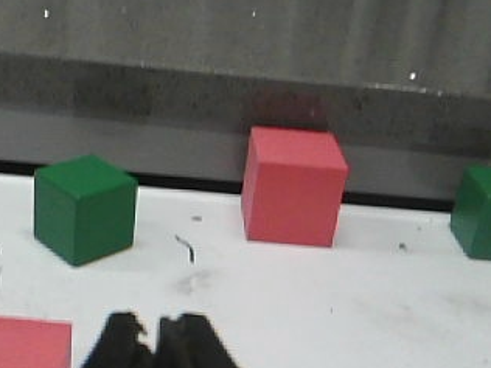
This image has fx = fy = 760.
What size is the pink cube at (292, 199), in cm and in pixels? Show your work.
Real size: about 8.3 cm
Edge pixels: (288, 243), (300, 130)
Size in the image = sqrt((300 - 288)^2 + (243 - 130)^2) = 114 px
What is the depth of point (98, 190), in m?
0.46
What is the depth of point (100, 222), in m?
0.47
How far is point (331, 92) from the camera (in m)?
0.55
